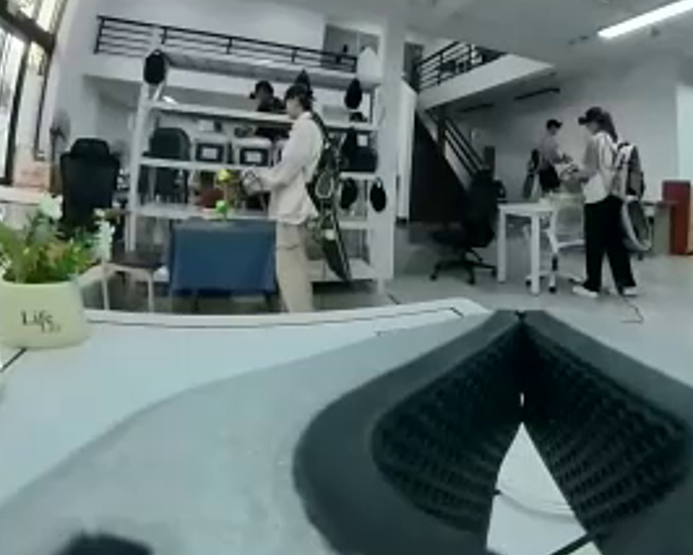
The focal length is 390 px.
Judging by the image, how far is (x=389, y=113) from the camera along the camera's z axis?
359.8 cm

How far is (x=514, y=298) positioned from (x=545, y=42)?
3.318 m

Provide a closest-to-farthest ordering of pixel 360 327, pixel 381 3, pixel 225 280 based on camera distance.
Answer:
pixel 360 327
pixel 225 280
pixel 381 3

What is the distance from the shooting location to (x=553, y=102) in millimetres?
4955

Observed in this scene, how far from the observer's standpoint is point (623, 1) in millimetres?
2446

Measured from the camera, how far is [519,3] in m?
3.023

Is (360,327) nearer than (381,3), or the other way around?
(360,327)

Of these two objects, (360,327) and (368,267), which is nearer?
(360,327)

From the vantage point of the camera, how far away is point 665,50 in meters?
3.368

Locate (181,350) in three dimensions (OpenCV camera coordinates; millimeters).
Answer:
(-219, 103, 580)

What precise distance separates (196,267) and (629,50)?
5.383 metres

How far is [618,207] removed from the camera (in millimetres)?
2639

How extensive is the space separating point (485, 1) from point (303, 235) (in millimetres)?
2950

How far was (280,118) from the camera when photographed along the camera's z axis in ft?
10.190

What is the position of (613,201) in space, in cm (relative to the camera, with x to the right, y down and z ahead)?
(207.8, -47.7, 263.7)

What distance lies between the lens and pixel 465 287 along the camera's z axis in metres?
3.570

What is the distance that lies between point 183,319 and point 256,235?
6.023ft

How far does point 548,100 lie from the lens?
16.338ft

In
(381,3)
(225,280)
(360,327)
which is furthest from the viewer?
(381,3)

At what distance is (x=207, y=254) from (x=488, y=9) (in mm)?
3509

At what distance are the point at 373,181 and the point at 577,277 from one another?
6.990 ft

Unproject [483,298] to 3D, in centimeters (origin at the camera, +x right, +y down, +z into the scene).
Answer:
(108.9, 21.5, 325.5)
